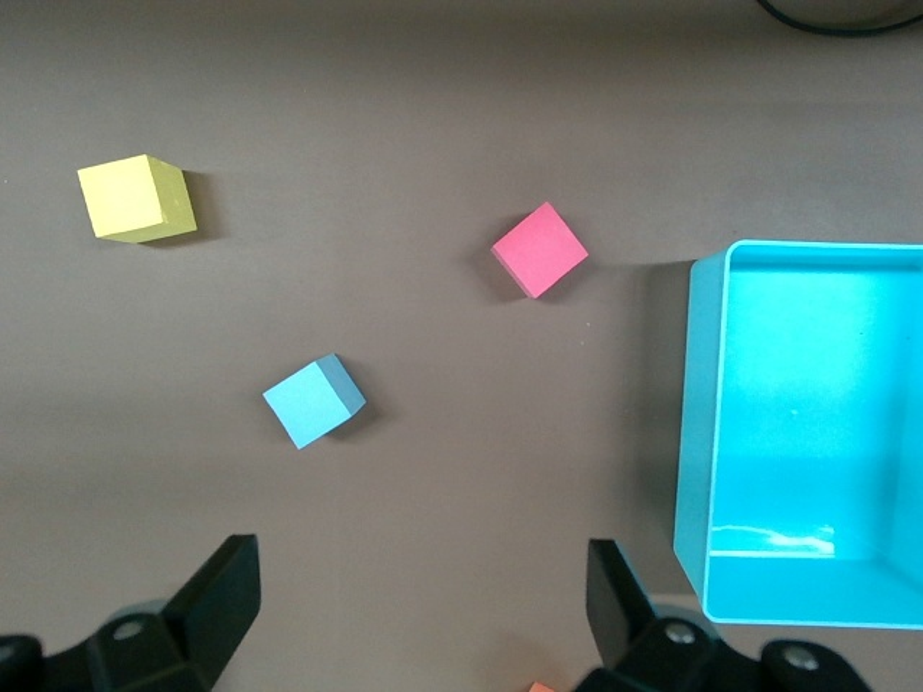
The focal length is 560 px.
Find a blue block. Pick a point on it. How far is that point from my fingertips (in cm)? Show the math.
Where the fingertips would meet: at (428, 551), depth ≈ 16.4 cm
Blue block: at (312, 402), depth ≈ 49.7 cm
Ahead = object depth - fingertip depth = 49.7 - 16.4 = 33.3 cm
Right of the fingertips ≈ -12.5 cm
Down from the fingertips ≈ -1.1 cm
Total distance = √(ahead² + right² + down²) = √(33.3² + (-12.5)² + (-1.1)²) = 35.6 cm
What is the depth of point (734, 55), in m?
0.520
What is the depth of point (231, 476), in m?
0.568
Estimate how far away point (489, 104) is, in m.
0.528
